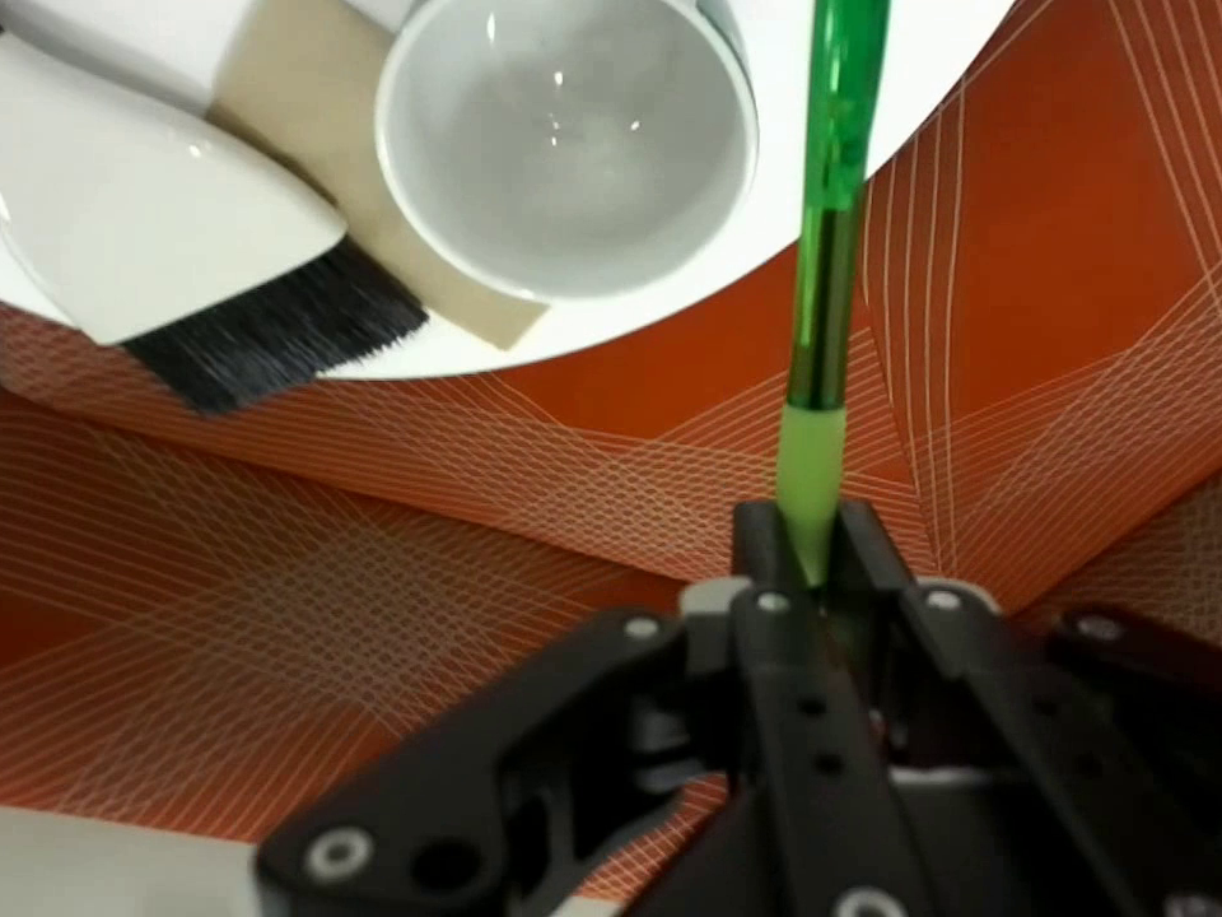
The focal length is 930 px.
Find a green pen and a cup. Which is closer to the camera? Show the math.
Green pen: pixel (812, 485), depth ≈ 15.9 cm
Cup: pixel (564, 106), depth ≈ 35.6 cm
Depths: 15.9 < 35.6
Closer to the camera: green pen
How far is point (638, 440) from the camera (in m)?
0.946
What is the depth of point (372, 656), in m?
0.924
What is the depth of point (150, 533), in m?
0.887
